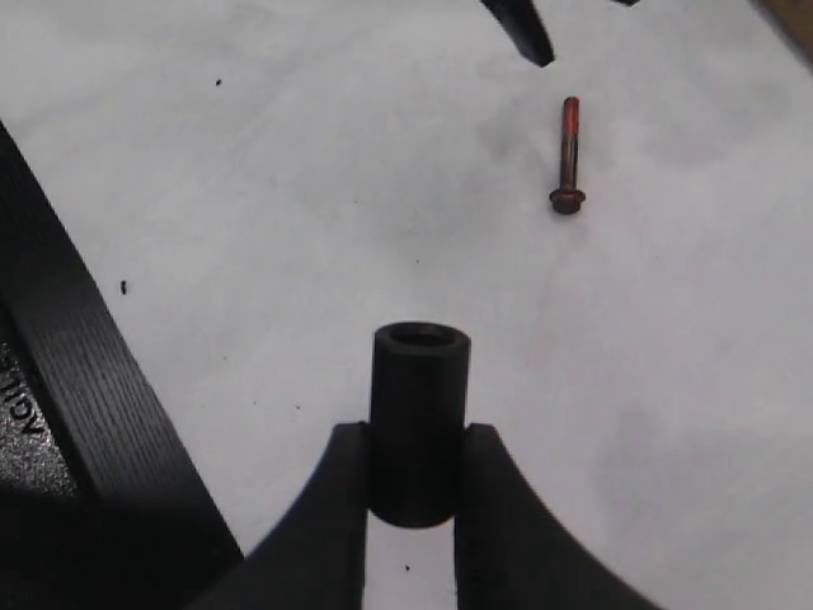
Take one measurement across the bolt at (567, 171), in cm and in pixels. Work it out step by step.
Actual span ~ 7.1 cm
Endpoints: (567, 98), (567, 214)
Span in pixels = 214 - 98 = 116 px
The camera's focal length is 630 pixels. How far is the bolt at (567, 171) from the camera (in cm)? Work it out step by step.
Distance from the camera = focal length * actual span / span in pixels = 630 * 7.1 / 116 = 38.6 cm
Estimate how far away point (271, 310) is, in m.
0.354
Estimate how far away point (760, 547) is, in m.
0.333
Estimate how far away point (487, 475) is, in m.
0.096
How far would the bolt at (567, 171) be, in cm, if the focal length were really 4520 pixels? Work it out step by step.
Distance from the camera = focal length * actual span / span in pixels = 4520 * 7.1 / 116 = 276.7 cm
